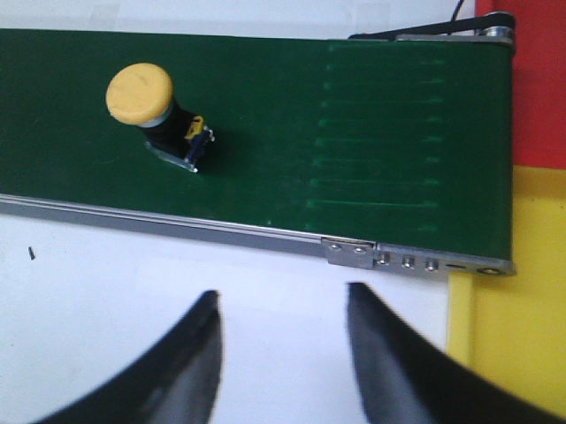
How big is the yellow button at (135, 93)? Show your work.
Real span ≈ 3.7 cm
Edges: (106, 93), (172, 93)
Span in pixels = 172 − 106 = 66 px
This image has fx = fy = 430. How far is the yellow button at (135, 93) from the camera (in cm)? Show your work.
Depth = focal length × real span / span in pixels = 430 × 3.7 / 66 = 24.1 cm
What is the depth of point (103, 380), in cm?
33.5
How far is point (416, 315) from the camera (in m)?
0.313
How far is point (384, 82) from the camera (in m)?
0.302
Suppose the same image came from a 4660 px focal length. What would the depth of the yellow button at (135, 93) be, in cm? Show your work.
Depth = focal length × real span / span in pixels = 4660 × 3.7 / 66 = 261.2 cm
